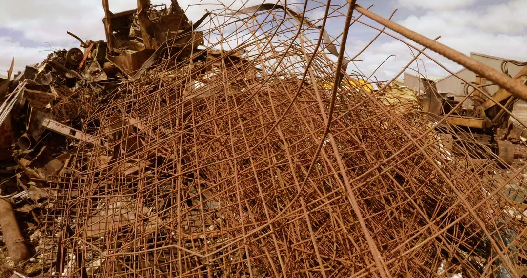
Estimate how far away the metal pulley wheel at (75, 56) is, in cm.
428.1
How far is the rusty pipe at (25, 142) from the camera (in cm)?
346.1
